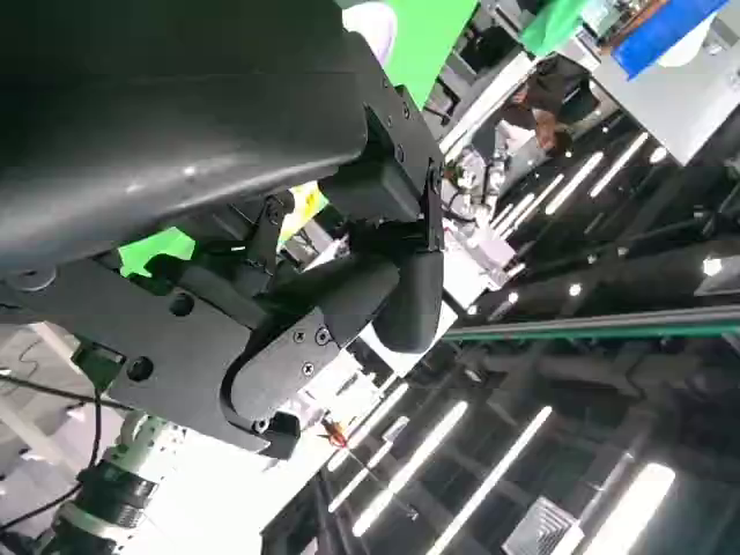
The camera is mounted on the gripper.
[request] Say the depth of pixel (583, 176). Give it in feet.
[reply] 19.2 ft
[request] What's the depth of pixel (386, 501) in this frame, in feet?
[reply] 15.0 ft
[request] how far away is pixel (665, 460) from the camera in this shot
Give it in feet.
[reply] 9.0 ft
